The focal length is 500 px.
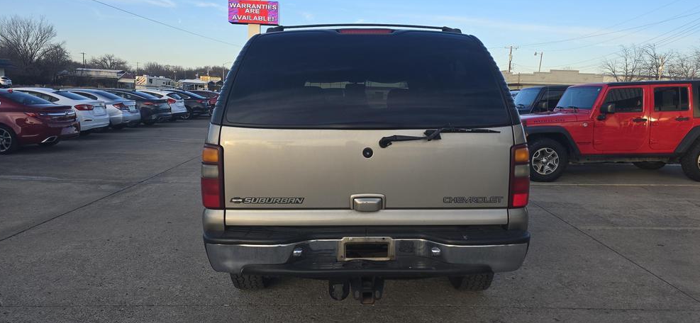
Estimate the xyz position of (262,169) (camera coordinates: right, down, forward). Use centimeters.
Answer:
(-51, 5, 295)

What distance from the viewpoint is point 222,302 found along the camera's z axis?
3.80m

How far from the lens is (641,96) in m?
8.81

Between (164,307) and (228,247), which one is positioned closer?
(228,247)

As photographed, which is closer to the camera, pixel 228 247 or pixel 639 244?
pixel 228 247

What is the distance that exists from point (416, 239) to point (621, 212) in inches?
200

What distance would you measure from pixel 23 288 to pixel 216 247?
2.11 meters

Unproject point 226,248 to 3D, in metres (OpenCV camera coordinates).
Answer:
(-0.72, 0.51, 2.94)

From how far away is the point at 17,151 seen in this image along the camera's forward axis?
11.7m

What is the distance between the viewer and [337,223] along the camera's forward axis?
2983 millimetres

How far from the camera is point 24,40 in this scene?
7021 cm

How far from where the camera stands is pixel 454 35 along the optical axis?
3.50 m

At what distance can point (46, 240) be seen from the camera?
5219 millimetres

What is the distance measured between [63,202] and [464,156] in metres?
6.05

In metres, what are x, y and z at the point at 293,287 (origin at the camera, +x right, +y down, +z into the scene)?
(-0.45, 1.01, 4.08)

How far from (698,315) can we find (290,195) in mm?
3066

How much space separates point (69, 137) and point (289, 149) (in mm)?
11166

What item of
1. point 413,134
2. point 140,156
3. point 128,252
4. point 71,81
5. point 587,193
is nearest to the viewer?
point 413,134

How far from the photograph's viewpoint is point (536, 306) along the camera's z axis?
3756 millimetres

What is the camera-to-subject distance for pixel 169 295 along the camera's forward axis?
3913 mm

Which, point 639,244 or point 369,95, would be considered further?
point 639,244

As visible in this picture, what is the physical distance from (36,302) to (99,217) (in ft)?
8.35

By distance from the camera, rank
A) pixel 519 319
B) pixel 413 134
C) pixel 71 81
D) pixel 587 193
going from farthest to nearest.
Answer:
pixel 71 81, pixel 587 193, pixel 519 319, pixel 413 134
